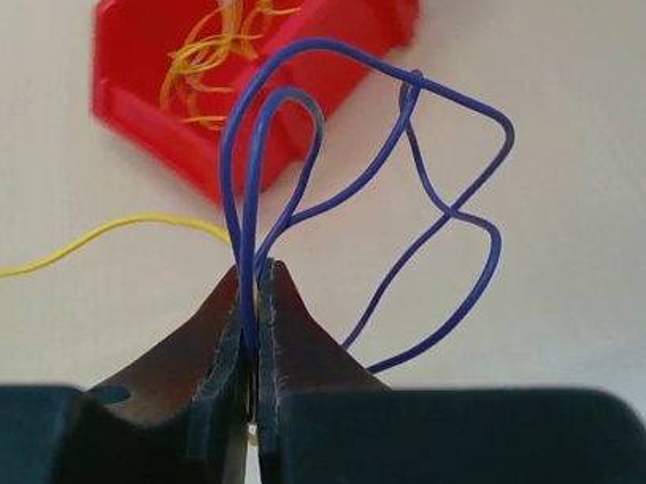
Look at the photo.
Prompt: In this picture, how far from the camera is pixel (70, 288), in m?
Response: 0.337m

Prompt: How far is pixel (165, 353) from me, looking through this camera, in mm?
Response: 92mm

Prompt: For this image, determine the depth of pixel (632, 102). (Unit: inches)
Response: 12.1in

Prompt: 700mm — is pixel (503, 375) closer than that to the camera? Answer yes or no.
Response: yes

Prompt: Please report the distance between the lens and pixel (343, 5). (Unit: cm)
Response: 29.8cm

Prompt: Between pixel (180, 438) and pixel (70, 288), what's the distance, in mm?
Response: 318mm

